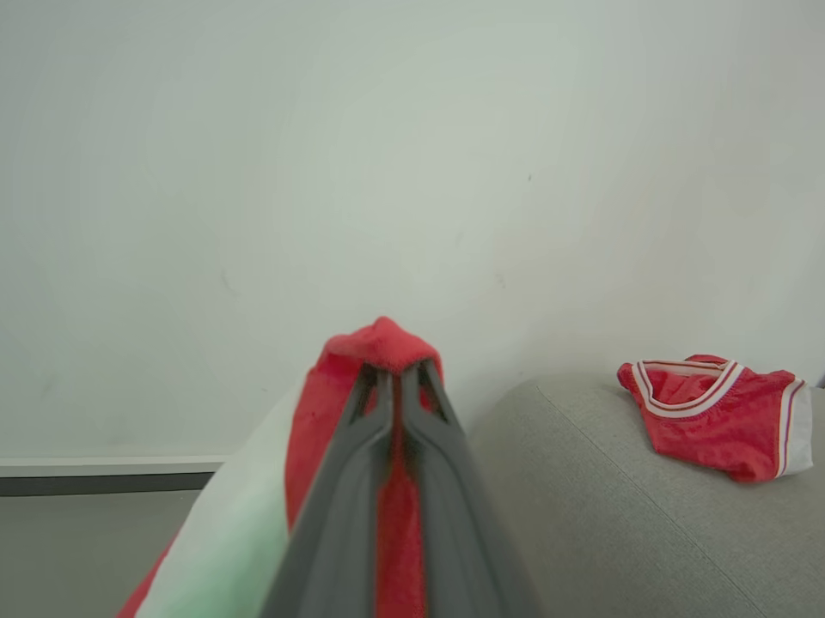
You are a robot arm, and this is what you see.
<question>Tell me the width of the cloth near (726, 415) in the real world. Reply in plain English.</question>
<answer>The real width of the cloth near (726, 415) is roughly 0.129m.</answer>
